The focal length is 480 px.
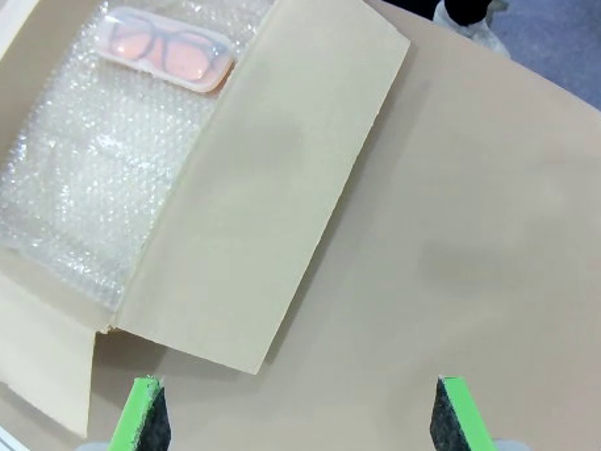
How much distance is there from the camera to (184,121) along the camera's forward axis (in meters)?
0.45

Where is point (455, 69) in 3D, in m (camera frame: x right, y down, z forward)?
(0.152, -0.159, 0.442)

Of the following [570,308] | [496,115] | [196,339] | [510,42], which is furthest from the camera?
[510,42]

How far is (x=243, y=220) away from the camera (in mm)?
363

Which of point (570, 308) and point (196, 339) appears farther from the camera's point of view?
point (570, 308)

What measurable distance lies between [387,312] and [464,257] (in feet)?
0.28

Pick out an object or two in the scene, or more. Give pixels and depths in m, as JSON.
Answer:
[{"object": "wrap", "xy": [72, 180], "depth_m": 0.450}, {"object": "case", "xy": [166, 54], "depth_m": 0.443}, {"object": "box", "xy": [270, 167], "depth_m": 0.369}]

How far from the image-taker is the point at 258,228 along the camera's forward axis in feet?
1.21

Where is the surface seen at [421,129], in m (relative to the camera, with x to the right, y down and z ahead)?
(0.112, -0.091, 0.433)

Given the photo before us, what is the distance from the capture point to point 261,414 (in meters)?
0.40

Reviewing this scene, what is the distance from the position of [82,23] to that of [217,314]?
36.7cm

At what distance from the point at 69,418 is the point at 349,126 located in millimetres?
348

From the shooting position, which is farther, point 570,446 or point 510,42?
point 510,42

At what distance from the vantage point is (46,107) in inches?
18.30

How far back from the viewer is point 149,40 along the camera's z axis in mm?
448

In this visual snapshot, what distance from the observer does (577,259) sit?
0.39 meters

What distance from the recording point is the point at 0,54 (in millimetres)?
392

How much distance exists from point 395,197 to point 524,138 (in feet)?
0.47
